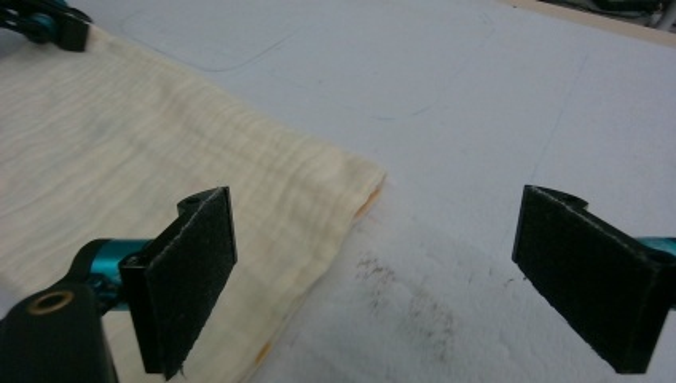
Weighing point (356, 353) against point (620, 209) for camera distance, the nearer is point (356, 353).
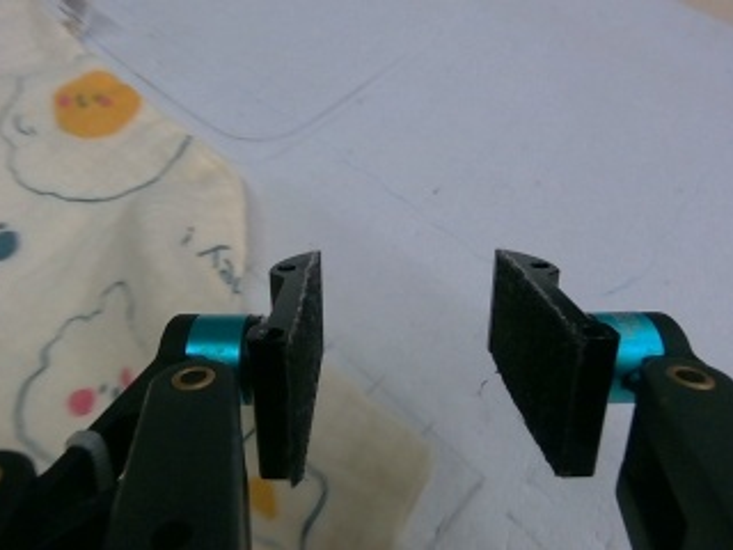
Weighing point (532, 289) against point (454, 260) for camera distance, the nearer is point (532, 289).
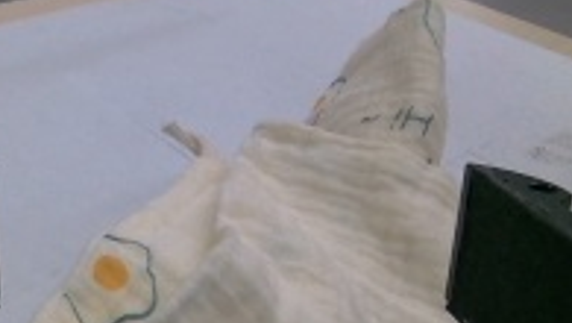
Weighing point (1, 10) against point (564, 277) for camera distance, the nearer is point (564, 277).
